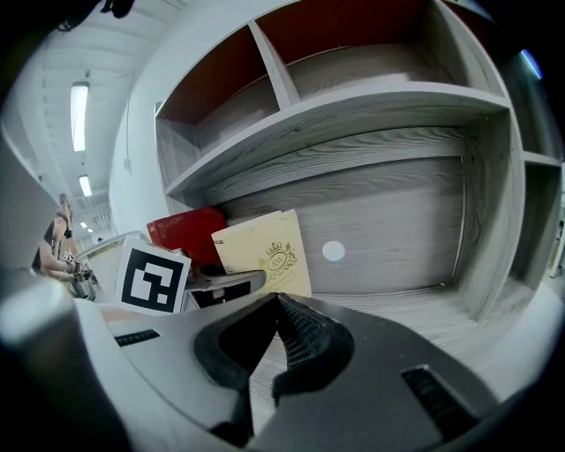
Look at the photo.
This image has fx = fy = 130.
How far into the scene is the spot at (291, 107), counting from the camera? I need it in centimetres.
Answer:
about 10.4 centimetres
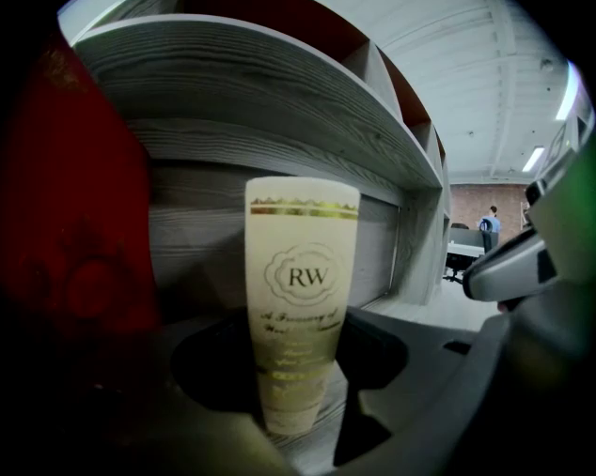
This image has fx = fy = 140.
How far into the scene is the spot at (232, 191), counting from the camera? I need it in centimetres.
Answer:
about 15.8 centimetres
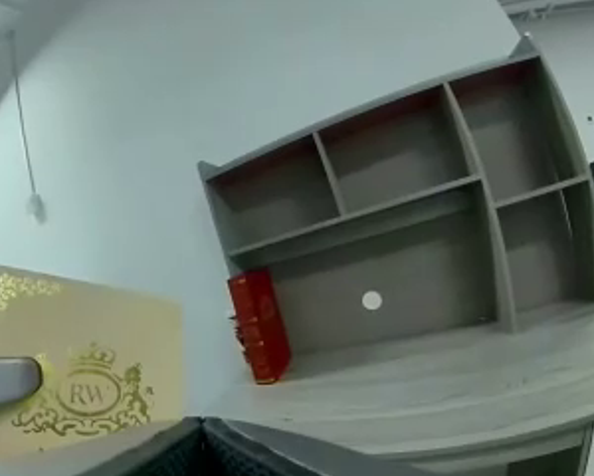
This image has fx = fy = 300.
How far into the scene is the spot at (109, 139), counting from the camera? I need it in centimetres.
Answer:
about 97.0 centimetres
